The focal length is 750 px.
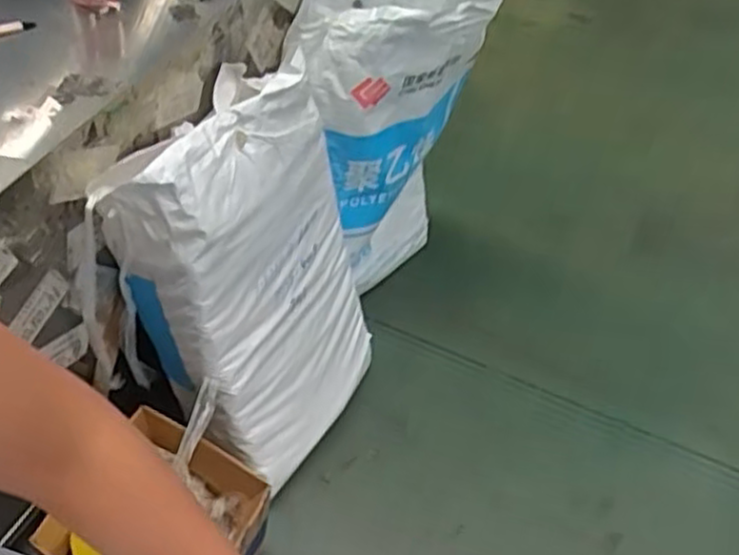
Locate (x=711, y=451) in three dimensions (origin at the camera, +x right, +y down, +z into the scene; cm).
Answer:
(71.0, 37.0, 176.1)

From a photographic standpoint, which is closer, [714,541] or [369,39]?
[369,39]

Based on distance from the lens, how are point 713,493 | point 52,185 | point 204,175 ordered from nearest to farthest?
point 52,185 < point 204,175 < point 713,493

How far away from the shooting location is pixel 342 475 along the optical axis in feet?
5.13

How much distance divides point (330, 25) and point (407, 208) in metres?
0.66

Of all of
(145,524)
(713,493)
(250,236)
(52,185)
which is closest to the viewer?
(145,524)

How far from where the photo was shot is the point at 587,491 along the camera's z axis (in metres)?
1.68

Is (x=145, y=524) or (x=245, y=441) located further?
(x=245, y=441)

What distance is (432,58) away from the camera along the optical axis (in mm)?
1387

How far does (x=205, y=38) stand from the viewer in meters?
1.13

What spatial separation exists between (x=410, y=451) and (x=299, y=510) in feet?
0.95

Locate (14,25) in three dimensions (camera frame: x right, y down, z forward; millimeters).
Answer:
(-526, -373, 1021)

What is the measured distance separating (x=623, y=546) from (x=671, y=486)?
0.17m

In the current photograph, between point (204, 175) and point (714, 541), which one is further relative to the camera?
point (714, 541)

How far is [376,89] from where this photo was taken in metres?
1.36

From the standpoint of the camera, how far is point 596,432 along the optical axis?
175.3cm

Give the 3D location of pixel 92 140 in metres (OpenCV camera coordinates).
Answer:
(-0.379, -0.187, 0.963)

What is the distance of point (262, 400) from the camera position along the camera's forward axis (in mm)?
1319

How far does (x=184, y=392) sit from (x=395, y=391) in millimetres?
572

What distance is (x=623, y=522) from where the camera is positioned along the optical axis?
165.7 cm

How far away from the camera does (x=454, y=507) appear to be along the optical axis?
1.58 m

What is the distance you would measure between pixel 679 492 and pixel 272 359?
3.067 feet

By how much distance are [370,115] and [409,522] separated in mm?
807
